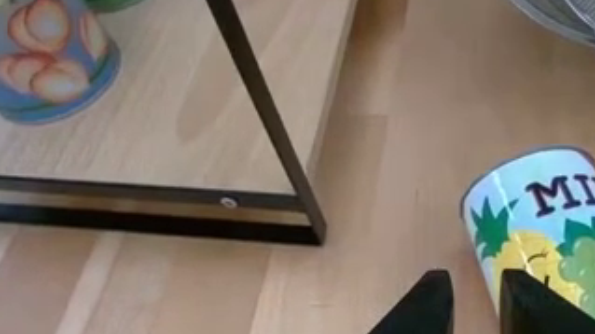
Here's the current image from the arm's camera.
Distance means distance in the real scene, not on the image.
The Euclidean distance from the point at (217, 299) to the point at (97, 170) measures 82 millimetres.
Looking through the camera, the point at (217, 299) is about 300 millimetres away.
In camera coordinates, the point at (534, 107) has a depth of 324 millimetres.
